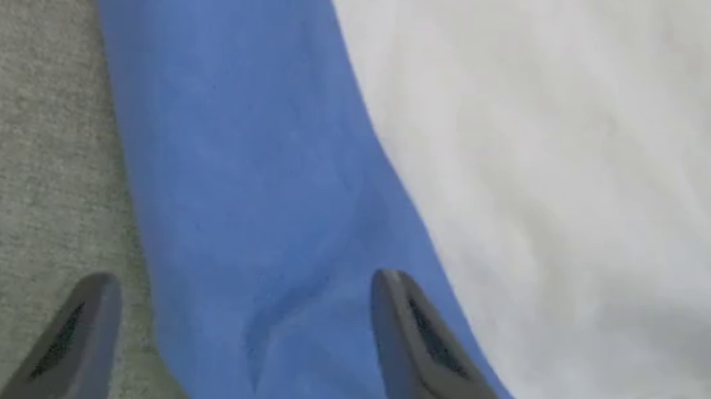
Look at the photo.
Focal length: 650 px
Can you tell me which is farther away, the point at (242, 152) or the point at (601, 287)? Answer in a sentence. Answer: The point at (601, 287) is further away.
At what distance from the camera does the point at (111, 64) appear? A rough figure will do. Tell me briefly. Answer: 13cm or so.
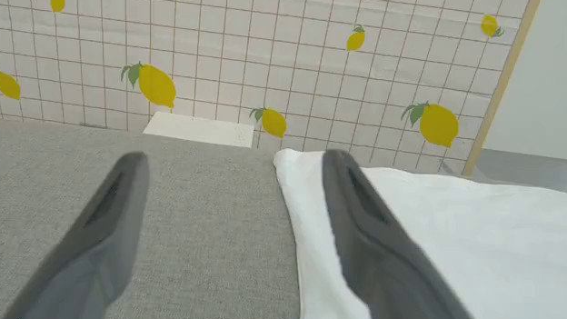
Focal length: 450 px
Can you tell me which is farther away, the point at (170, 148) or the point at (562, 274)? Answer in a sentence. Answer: The point at (170, 148) is further away.
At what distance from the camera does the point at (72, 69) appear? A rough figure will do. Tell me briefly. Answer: 91cm or so.
